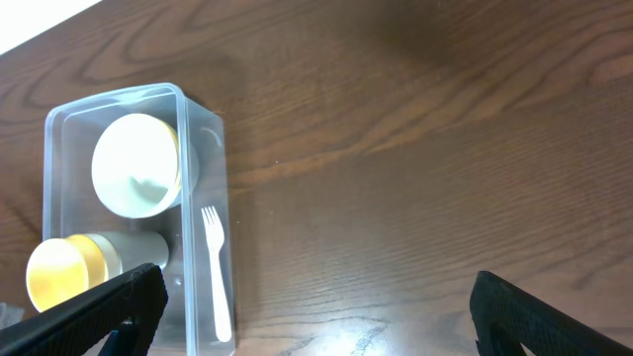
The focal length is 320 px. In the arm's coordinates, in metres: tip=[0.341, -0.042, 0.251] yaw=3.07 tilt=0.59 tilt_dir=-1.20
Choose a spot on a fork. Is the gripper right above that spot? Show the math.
Fork: pixel (214, 230)
Where the gripper would land: (382, 232)
Gap right in the image ≈ -0.183 m
Gap up in the image ≈ 0.000 m
Image right, in the arm's axes = (cos(yaw), sin(yaw)) = (cos(3.07), sin(3.07)) = (-0.997, 0.072)
Image up, in the arm's axes = (-sin(yaw), cos(yaw)) = (-0.072, -0.997)
Move = gap right * image right + gap up * image up = -0.183 * (-0.997, 0.072) + 0.000 * (-0.072, -0.997) = (0.182, -0.013) m
Target = tip + move = (0.341, -0.042) + (0.182, -0.013) = (0.523, -0.055) m
Length of the move = sqrt(0.182^2 + (-0.013)^2) = 0.182 m
Lined up (within 0.02 m)? 0.182 >= 0.02, so no
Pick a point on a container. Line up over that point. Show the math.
Container: pixel (77, 120)
Where the gripper would land: (382, 232)
Gap right in the image ≈ -0.326 m
Gap up in the image ≈ 0.123 m
Image right, in the arm's axes = (cos(yaw), sin(yaw)) = (cos(3.07), sin(3.07)) = (-0.997, 0.072)
Image up, in the arm's axes = (-sin(yaw), cos(yaw)) = (-0.072, -0.997)
Move = gap right * image right + gap up * image up = -0.326 * (-0.997, 0.072) + 0.123 * (-0.072, -0.997) = (0.316, -0.146) m
Target = tip + move = (0.341, -0.042) + (0.316, -0.146) = (0.657, -0.188) m
Length of the move = sqrt(0.316^2 + (-0.146)^2) = 0.348 m
Already lined up (within 0.02 m)? 0.348 >= 0.02, so no
